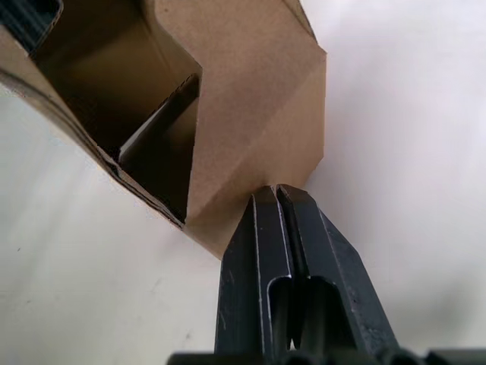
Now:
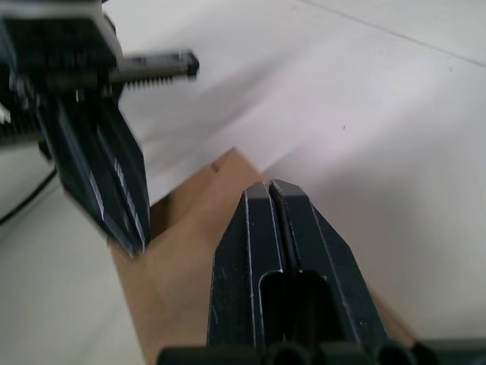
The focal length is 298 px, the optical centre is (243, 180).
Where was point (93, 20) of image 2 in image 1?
out of view
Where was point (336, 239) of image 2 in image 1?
on the gripper
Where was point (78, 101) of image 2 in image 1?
out of view
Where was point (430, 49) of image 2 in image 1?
out of view
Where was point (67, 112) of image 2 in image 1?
out of view
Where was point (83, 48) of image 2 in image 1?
out of view
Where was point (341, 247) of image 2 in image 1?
on the gripper
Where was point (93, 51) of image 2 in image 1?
out of view
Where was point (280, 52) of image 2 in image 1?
out of view
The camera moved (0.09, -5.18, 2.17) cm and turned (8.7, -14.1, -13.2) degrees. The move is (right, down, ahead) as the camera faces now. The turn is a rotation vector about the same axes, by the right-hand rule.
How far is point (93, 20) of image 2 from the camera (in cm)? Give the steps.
In image 1: out of view, so can't triangulate
Depth ≈ 13.8 cm
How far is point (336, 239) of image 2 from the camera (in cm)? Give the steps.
In image 1: it moves with the camera, so can't triangulate
Depth ≈ 6.9 cm
